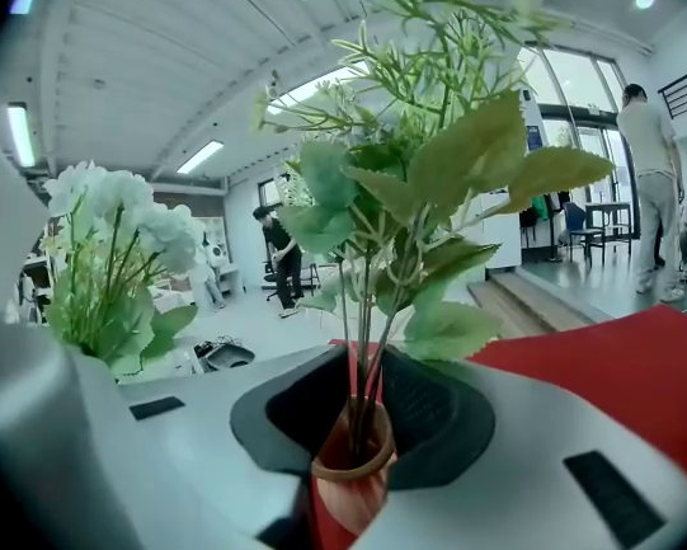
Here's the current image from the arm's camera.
nearer item, pixel (229, 238) vs pixel (508, 244):
Pixel (508, 244)
farthest of pixel (521, 301) and pixel (545, 241):
Pixel (545, 241)
3D dist pixel (243, 357) to pixel (544, 226):
402 cm
estimated depth of pixel (509, 315):
131 cm
pixel (544, 226) depth estimate:
180 cm
depth at pixel (243, 357):
168 cm
